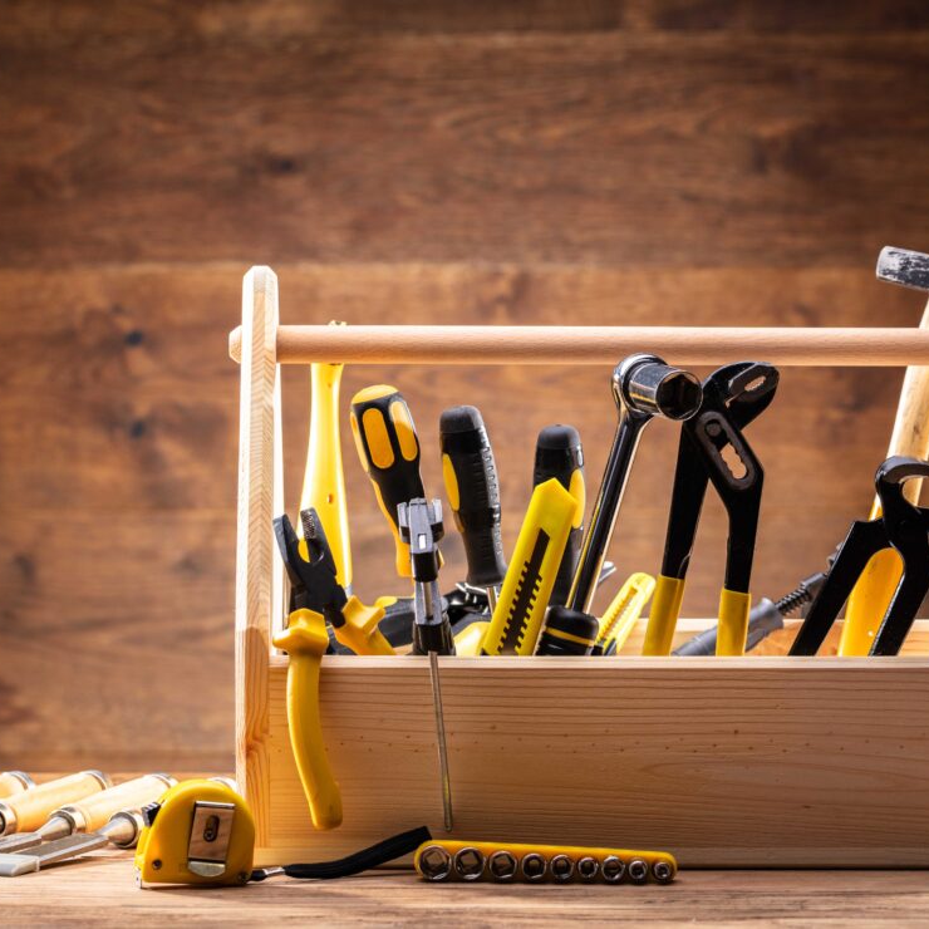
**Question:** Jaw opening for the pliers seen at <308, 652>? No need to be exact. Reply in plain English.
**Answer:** That'd be about 5 centimeters.

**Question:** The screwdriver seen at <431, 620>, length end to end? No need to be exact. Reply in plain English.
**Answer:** That's around 16 centimeters.

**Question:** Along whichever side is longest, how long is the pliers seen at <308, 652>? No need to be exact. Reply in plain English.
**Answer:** Somewhere around 15 centimeters.

